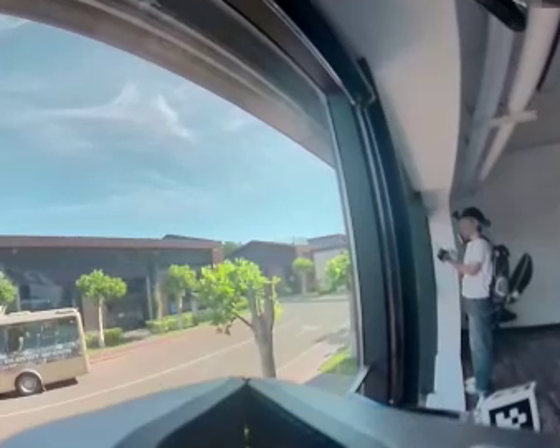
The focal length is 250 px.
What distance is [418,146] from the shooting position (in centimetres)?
101.1

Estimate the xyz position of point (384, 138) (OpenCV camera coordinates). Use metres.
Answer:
(0.252, -0.209, 0.590)

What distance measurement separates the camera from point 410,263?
54.8 centimetres

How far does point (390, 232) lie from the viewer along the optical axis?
554 mm

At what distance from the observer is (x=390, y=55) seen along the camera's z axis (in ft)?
1.765

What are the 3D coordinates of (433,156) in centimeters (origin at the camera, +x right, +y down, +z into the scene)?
(72.0, -32.7, 110.9)

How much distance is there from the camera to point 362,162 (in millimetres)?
584

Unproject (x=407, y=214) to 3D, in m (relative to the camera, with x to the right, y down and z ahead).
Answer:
(0.294, -0.028, 0.565)

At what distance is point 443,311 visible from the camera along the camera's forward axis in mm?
2032

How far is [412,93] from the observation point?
682 mm

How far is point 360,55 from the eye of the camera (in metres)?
0.536

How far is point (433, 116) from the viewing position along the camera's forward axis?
0.800m
